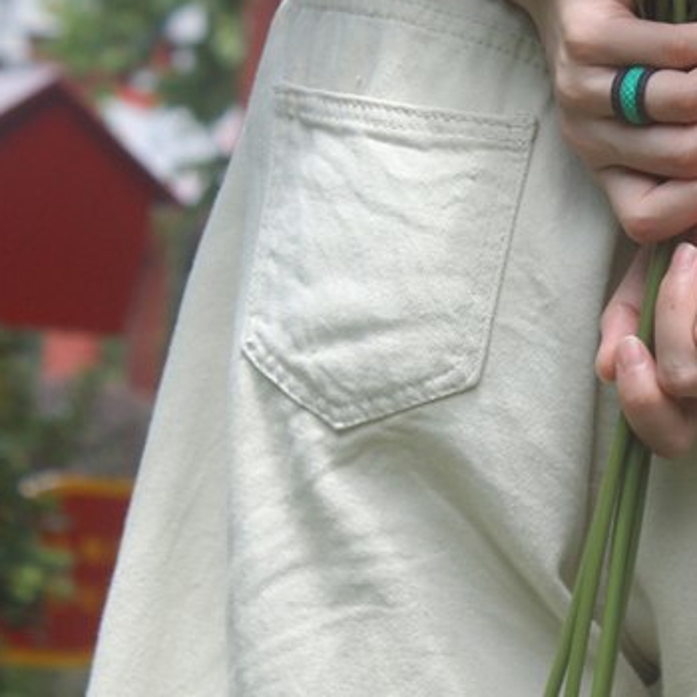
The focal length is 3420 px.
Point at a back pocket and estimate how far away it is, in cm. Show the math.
Pixel: (379, 249)
Edges: (331, 425), (419, 110)
Size in the image = √((419 - 331)² + (425 - 110)²) = 327 px
True size ≈ 14.0 cm
Distance from the camera = focal length · true size / size in the image = 3420 · 14.0 / 327 = 146.4 cm
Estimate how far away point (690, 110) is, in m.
1.393
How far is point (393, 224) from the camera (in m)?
1.464
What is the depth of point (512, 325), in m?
1.458
